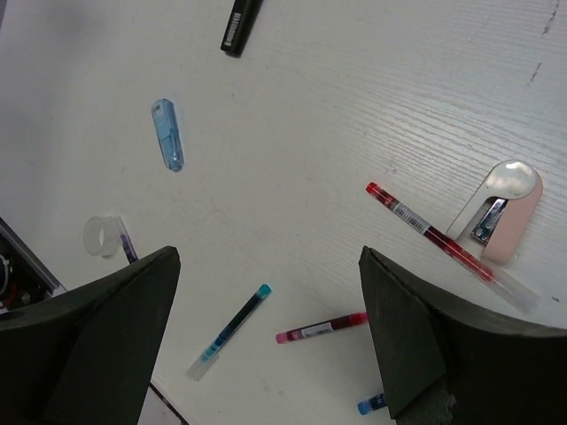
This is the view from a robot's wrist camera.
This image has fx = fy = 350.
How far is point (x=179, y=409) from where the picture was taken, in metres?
0.386
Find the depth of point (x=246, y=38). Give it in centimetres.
35.8
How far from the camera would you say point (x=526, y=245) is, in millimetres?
236
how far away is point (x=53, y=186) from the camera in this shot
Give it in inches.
20.8
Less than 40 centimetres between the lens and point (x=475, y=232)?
yes
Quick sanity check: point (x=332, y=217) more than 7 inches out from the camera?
yes
